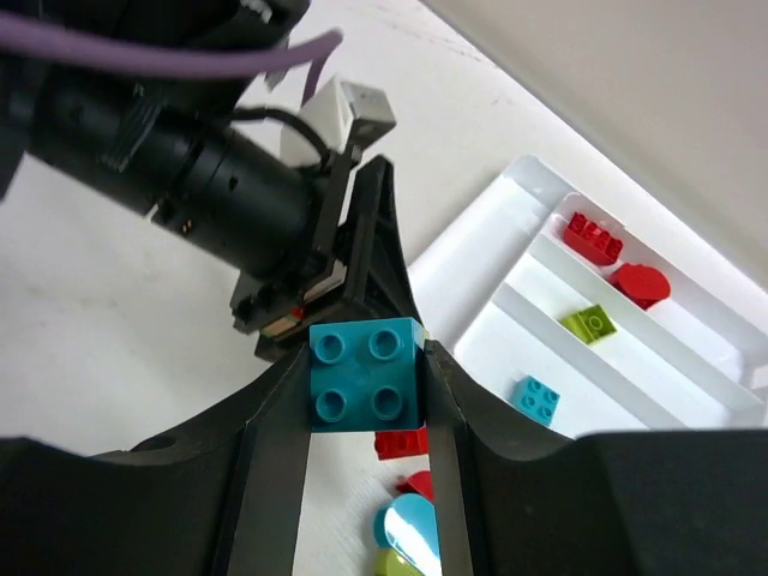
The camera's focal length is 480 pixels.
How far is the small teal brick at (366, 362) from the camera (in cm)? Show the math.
Actual size ~ 3.0 cm
Endpoints: (366, 321), (368, 430)
Apparent size = sqrt((368 - 366)**2 + (430 - 321)**2) = 109 px
Distance from the camera = focal length * actual size / apparent size = 480 * 3.0 / 109 = 13.2 cm
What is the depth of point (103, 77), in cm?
16.9
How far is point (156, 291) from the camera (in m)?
0.376
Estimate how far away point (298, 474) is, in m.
0.118
